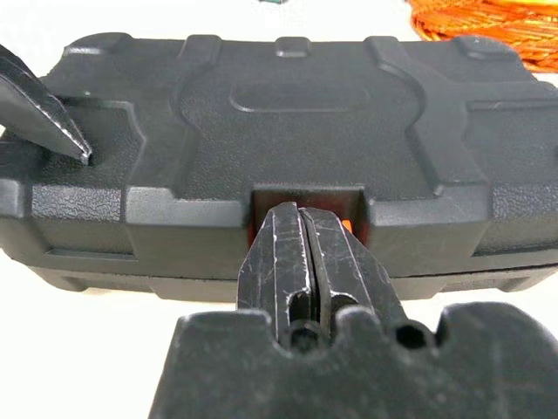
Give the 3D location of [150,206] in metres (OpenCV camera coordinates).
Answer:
(-0.039, -0.001, 0.107)

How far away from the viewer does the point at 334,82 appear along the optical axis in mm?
156

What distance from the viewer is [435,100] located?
0.14 m

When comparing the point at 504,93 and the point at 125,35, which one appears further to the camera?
the point at 125,35

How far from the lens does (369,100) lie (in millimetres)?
145

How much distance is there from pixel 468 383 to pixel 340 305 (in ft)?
0.08

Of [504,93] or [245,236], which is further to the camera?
[504,93]

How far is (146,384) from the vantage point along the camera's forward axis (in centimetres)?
12.3

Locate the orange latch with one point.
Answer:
(347, 226)

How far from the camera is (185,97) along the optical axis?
0.476 feet

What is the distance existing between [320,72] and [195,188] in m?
0.09

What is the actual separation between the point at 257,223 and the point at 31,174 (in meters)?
0.08

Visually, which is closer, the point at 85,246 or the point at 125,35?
the point at 85,246

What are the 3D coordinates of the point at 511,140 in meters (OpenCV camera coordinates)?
(0.088, -0.025, 0.128)

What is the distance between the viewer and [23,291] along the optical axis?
14.6 centimetres

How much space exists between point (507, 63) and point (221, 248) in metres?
0.16

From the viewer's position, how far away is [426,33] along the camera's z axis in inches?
11.84

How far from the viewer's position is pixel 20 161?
4.51 inches
